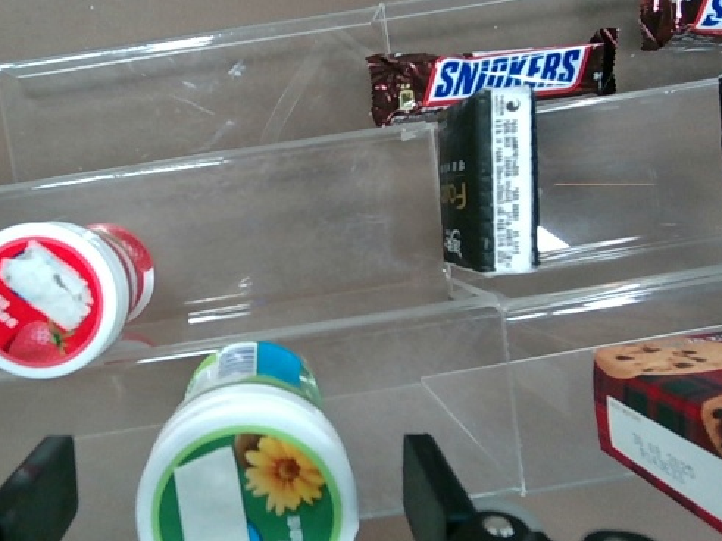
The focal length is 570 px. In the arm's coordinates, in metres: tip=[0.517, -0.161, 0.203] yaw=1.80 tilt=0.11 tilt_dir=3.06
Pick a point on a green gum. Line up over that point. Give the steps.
Green gum: pixel (246, 488)
Where the gripper would land: (241, 442)
Offset right in the picture ~ 0.002 m
Offset up in the picture ~ -0.004 m
Picture right, in the arm's axes = (cos(yaw), sin(yaw)) = (cos(1.80), sin(1.80)) = (-0.227, 0.974)
Picture up, in the arm's axes = (-sin(yaw), cos(yaw)) = (-0.974, -0.227)
Move = offset right * picture right + offset up * picture up = 0.002 * (-0.227, 0.974) + (-0.004) * (-0.974, -0.227) = (0.003, 0.003) m
Target = tip + move = (0.517, -0.161) + (0.003, 0.003) = (0.520, -0.158) m
Length of the move = sqrt(0.003**2 + 0.003**2) = 0.004 m
Already lined up (within 0.02 m)? 0.004 < 0.02, so yes
